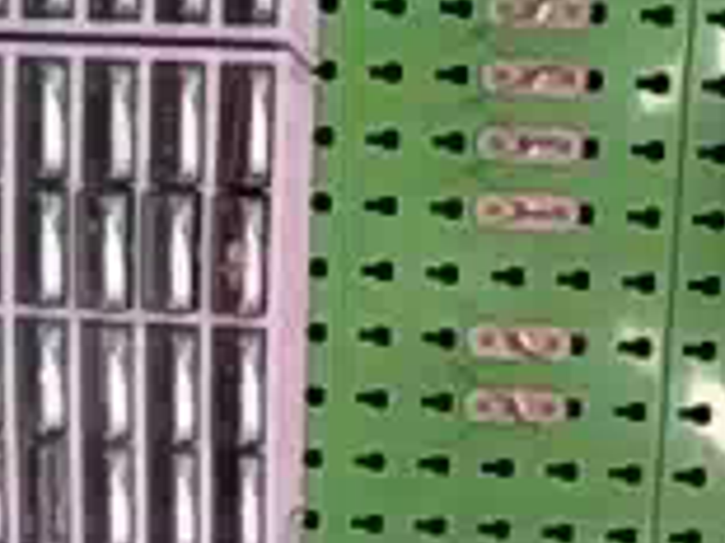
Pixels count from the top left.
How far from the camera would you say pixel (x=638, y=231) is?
30.0 inches
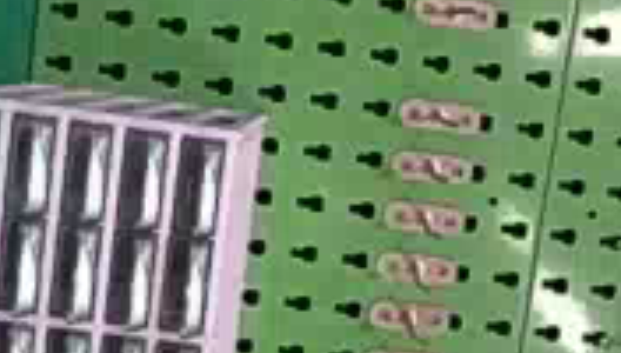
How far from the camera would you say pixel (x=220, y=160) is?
23.0 inches
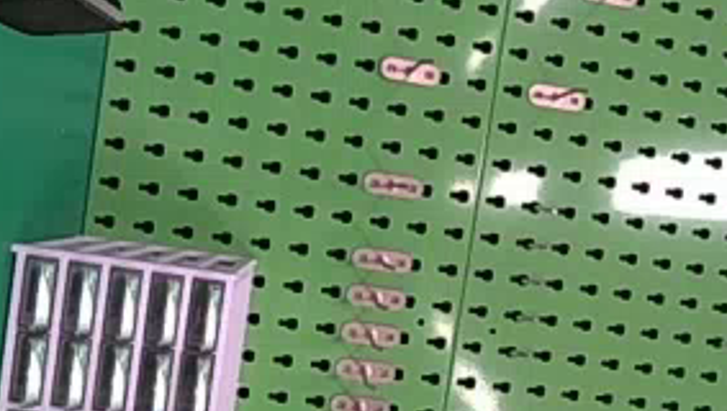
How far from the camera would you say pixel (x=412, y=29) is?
28.6 inches
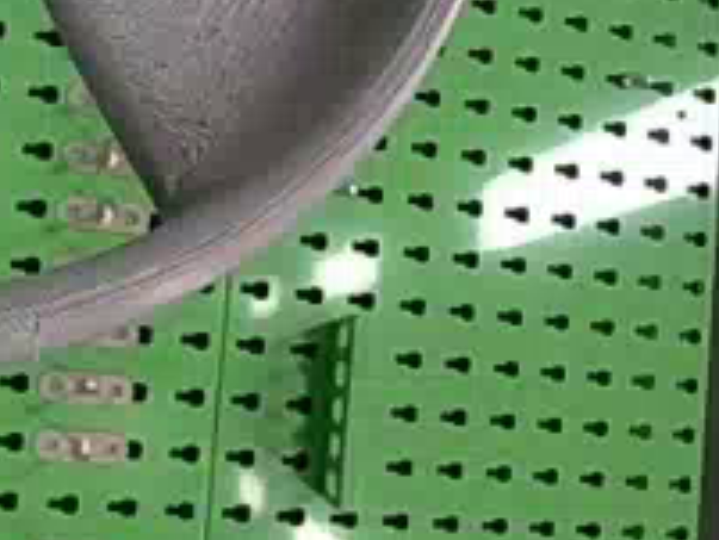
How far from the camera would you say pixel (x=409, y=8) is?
6.6 inches
